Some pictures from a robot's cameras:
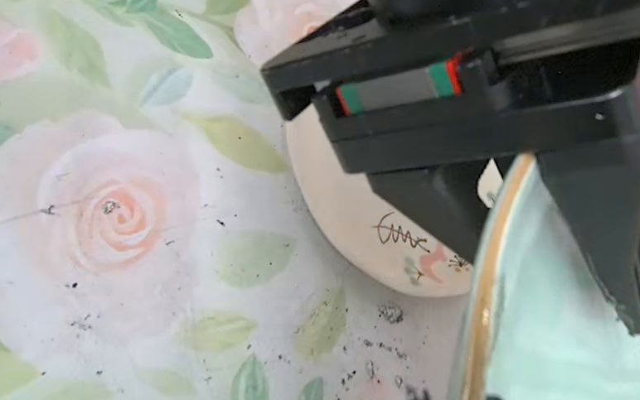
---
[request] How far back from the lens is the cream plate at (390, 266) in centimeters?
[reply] 35.9 cm
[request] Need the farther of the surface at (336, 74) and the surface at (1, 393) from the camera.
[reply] the surface at (1, 393)
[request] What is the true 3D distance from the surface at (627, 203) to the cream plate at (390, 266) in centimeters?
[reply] 26.2 cm
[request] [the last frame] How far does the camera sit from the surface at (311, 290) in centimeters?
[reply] 34.4 cm
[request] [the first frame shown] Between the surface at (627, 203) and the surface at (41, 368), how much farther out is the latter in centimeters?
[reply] 18.4 cm
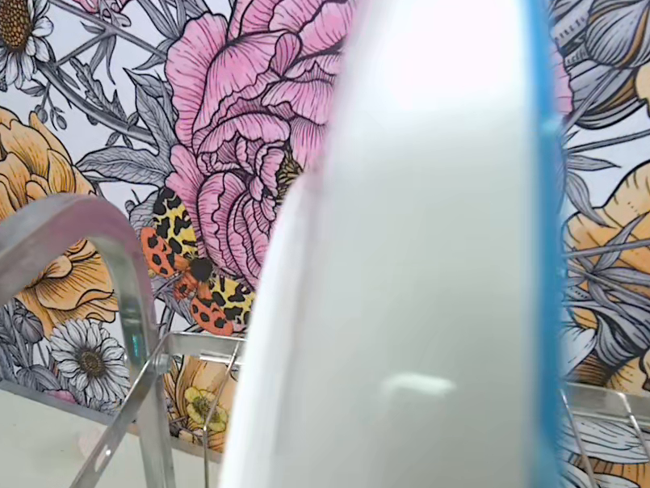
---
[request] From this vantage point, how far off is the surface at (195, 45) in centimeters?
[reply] 48.9 cm
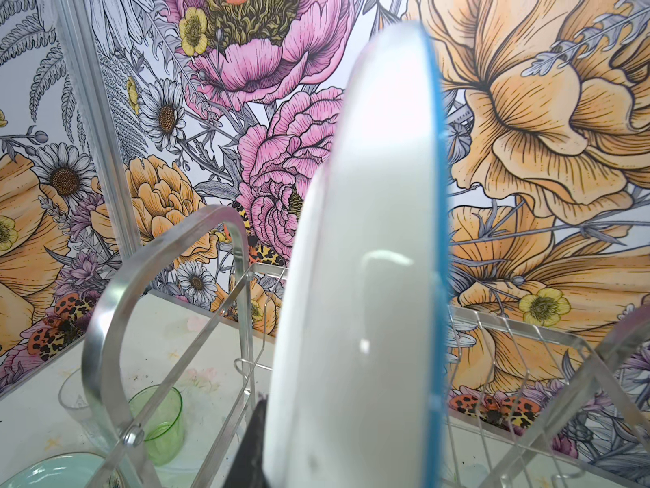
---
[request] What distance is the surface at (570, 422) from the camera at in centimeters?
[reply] 51.0 cm
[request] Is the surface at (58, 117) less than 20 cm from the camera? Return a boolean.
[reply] false
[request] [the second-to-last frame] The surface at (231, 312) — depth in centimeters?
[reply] 56.7 cm
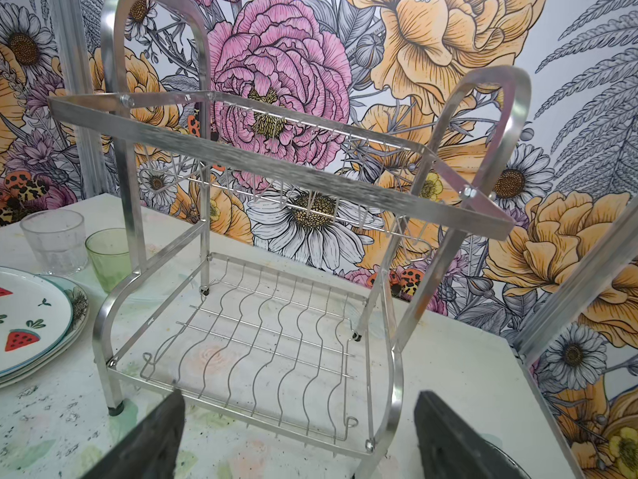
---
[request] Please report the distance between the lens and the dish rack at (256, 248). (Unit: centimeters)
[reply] 69.1 cm
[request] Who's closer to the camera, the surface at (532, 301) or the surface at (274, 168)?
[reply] the surface at (274, 168)
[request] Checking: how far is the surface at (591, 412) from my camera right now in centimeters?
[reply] 48.8 cm
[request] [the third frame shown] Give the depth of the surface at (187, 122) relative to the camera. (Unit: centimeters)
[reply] 50.8 cm
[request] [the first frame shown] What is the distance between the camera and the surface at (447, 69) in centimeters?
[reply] 10.1 cm
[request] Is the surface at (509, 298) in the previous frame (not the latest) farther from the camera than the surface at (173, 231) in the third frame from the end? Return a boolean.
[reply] false
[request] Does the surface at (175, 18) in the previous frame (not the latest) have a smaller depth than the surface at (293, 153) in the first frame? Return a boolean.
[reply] false
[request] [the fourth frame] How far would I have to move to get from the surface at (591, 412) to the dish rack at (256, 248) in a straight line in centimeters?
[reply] 71.8 cm
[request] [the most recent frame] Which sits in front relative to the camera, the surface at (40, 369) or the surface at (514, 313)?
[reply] the surface at (40, 369)
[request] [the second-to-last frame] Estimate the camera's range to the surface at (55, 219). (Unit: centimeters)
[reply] 50.0 cm
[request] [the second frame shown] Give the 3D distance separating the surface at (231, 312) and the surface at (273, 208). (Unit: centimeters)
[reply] 12.0 cm
